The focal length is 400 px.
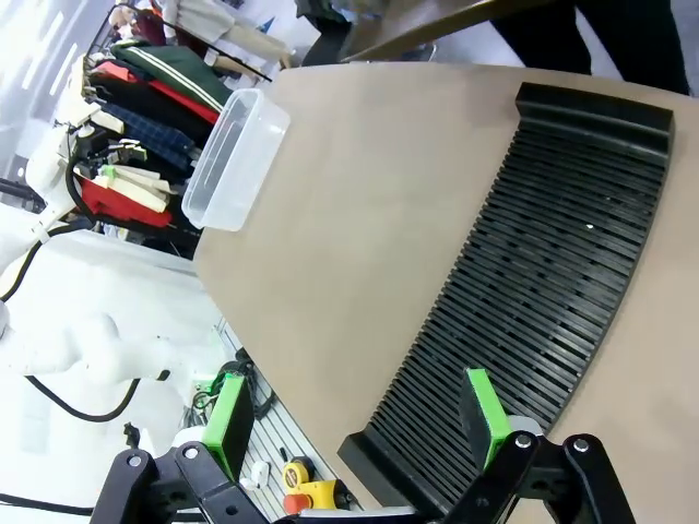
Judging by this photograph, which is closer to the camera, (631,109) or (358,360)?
(631,109)

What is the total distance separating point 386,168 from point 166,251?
2345 mm

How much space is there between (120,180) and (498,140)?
183.5cm

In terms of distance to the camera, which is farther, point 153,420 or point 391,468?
point 153,420

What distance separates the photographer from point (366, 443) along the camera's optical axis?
17.00 inches

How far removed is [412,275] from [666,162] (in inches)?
12.73

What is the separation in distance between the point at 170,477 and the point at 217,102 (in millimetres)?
1924

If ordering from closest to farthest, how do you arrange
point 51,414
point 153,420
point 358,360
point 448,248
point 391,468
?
point 391,468, point 448,248, point 358,360, point 153,420, point 51,414

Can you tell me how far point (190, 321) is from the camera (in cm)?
211.2

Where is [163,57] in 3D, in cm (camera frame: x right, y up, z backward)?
(-86.3, 98.2, -149.6)

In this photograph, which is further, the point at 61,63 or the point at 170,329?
the point at 61,63

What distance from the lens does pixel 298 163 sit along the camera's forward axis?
0.770 m

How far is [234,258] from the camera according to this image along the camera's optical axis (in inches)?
34.03

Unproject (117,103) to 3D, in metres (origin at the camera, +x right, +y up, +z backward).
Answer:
(-1.097, 0.787, -1.520)

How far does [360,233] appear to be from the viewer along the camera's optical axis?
22.75 inches

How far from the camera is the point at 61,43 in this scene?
3844 millimetres

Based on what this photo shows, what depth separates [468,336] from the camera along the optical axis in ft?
1.287

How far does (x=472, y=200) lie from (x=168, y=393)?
150.9 centimetres

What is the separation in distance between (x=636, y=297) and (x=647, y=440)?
125 mm

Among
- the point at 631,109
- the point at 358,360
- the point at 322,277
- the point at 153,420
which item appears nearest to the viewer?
the point at 631,109

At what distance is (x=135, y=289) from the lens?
1.885 metres

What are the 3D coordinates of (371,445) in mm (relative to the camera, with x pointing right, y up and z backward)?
(26, -205, -429)

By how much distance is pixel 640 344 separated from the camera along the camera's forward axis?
0.267 m
